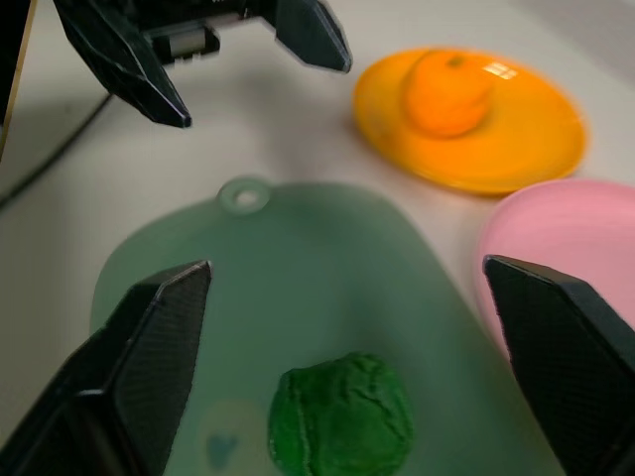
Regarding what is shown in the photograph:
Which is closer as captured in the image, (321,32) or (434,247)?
(321,32)

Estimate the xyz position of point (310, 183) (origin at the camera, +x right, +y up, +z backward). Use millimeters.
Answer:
(-2, 39, -288)

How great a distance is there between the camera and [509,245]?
262 mm

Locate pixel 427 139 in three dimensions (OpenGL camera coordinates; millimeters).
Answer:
(94, 80, -320)

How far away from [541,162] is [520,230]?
0.257 ft

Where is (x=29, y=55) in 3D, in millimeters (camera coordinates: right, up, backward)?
(-270, 174, -369)

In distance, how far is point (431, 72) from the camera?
29.9 cm

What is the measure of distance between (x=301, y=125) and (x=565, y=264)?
0.220 m

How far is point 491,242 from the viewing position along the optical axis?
0.263m

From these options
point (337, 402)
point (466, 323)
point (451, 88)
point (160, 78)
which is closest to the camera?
point (160, 78)

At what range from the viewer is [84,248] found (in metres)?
0.250

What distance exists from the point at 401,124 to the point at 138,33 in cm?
23.8

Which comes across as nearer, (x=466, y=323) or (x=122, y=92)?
(x=122, y=92)

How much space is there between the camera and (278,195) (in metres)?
0.280

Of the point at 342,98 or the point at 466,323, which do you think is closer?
the point at 466,323

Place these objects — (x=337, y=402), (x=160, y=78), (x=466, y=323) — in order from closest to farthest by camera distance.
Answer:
(x=160, y=78) < (x=337, y=402) < (x=466, y=323)

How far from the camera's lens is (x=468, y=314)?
0.766ft

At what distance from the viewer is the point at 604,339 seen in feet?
0.205

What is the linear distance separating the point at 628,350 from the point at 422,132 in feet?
0.941

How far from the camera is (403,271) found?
249 millimetres

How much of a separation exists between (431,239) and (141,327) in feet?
0.749

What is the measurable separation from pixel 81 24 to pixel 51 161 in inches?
7.82

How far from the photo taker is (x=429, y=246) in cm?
26.2
